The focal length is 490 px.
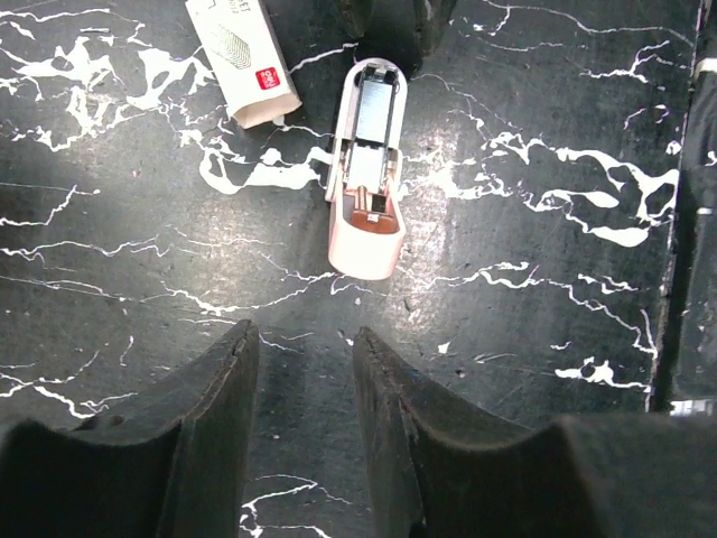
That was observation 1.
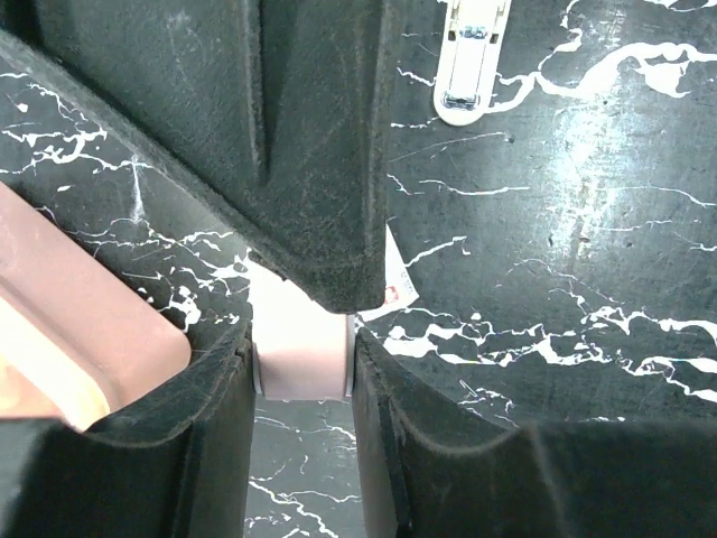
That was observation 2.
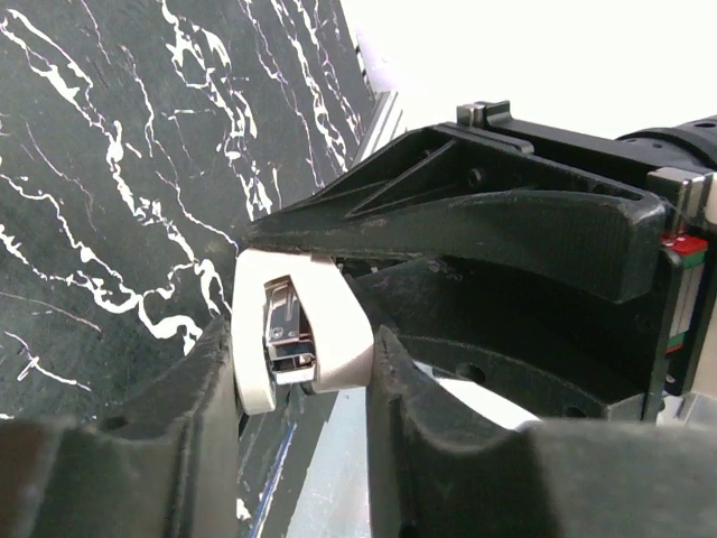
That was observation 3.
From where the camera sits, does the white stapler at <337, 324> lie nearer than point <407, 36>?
yes
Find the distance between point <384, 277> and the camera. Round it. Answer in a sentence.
It's about 20 cm away.
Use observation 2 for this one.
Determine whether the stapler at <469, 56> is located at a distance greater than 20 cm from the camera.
yes
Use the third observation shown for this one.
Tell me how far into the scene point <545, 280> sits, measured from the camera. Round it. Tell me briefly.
Depth: 15 cm.
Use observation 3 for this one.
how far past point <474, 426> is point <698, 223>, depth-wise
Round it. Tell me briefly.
4 cm behind.
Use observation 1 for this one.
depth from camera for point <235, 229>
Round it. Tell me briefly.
Approximately 21 cm.
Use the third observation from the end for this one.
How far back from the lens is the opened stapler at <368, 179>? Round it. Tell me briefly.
20 cm or so.
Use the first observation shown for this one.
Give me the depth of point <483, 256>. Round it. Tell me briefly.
22 cm.
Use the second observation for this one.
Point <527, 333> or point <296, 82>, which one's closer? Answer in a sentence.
The nearer one is point <296, 82>.
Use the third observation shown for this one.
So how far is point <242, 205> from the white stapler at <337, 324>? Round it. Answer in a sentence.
It's about 24 cm.
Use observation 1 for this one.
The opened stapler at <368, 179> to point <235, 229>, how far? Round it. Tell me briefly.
Best guess: 6 cm.
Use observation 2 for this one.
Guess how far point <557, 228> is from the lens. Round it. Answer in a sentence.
I'd estimate 25 cm.
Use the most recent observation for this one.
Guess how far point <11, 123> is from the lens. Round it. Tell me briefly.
Roughly 19 cm.
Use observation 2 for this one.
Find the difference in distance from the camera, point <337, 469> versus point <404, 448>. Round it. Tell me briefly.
Roughly 23 cm farther from the camera.
